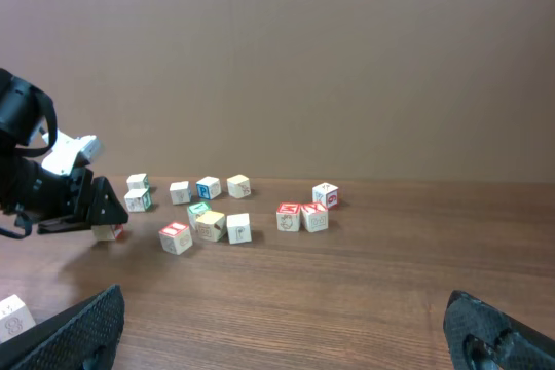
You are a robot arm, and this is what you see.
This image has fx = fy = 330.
If the robot picked up the red-faced cube seen at 175,232, which horizontal direction would it need to carry it to reach the cream cube seen at 7,317?

Left.

Should the gripper be moved down or up in the picture so that it moves away from the cream cube seen at 7,317?

Up.

To drag the cream cube seen at 7,317 across to the red-faced cube seen at 175,232, does it go up or down in the image?

Up.

